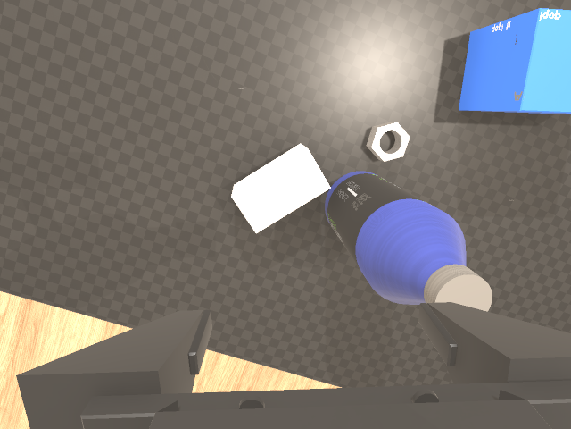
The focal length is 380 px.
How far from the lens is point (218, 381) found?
133.5 centimetres

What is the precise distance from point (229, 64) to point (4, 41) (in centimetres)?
18.6

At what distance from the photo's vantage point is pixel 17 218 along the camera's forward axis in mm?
356

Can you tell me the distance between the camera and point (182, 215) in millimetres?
368

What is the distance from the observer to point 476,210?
1.289ft

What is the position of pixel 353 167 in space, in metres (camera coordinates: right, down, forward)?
(0.066, -0.046, 0.370)

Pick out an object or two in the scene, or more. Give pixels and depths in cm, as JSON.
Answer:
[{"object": "nut", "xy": [398, 143], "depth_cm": 35.7}, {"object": "box", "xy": [520, 64], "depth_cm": 27.9}, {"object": "block", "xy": [279, 188], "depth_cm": 31.6}, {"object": "bottle", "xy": [403, 243], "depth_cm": 22.4}]

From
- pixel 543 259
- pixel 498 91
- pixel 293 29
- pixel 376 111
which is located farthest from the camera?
pixel 543 259

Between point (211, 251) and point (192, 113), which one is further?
point (211, 251)

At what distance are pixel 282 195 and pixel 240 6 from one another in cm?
16.5

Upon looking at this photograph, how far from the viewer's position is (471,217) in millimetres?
394

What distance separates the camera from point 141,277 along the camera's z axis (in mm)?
382

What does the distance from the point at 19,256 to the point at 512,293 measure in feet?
1.691

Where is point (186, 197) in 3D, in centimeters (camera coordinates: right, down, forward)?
(-9.4, -1.7, 36.4)

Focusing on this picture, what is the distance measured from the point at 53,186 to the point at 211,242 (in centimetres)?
15.4

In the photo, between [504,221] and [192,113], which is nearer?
[192,113]

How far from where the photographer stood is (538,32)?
0.868ft

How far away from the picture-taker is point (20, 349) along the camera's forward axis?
123.9cm
